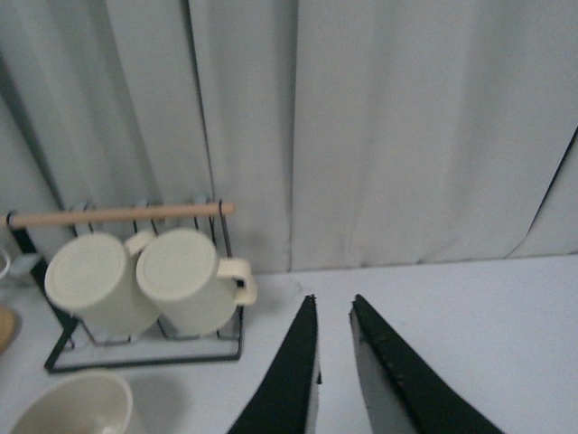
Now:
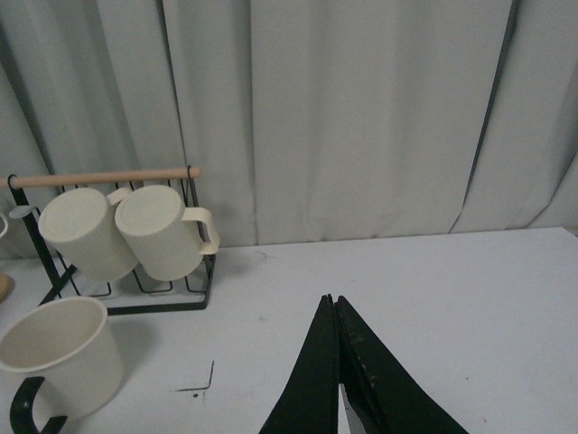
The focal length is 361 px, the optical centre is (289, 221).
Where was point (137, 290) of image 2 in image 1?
[160, 335]
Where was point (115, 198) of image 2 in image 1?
[135, 246]
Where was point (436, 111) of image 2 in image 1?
[515, 130]
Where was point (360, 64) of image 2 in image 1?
[430, 75]
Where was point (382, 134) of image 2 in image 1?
[446, 155]
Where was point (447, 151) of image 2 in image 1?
[520, 174]
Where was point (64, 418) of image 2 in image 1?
out of view
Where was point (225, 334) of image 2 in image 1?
hidden
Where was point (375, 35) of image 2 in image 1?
[452, 40]
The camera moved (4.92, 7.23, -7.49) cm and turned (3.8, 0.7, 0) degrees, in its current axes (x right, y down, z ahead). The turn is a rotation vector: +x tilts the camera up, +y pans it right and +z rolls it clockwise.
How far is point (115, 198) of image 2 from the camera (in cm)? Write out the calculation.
In image 1: (135, 246)
Lens distortion: small
Corrected for the turn = (135, 246) rotated by (-3.8, -0.7, 0) degrees = (129, 270)
Parallax in y = 270 - 198 = 72 px
Pixels from centre = 270 - 221 = 49 px
Depth = (focal length * move down - pixels from centre * move ahead) / parallax = (361 * 7.23 - 49 * (-7.49)) / 72 = (2610.03 - (-367.01)) / 72 = 2977.04 / 72 = 41.3 cm
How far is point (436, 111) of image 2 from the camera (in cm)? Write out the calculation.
In image 1: (515, 130)
Lens distortion: small
Corrected for the turn = (515, 130) rotated by (-3.8, -0.7, 0) degrees = (506, 156)
Parallax in x = 506 - 436 = 70 px
Pixels from centre = 506 - 289 = 217 px
Depth = (focal length * move right - pixels from centre * move ahead) / parallax = (361 * 4.92 - 217 * (-7.49)) / 70 = (1776.12 - (-1625.33)) / 70 = 3401.45 / 70 = 48.6 cm
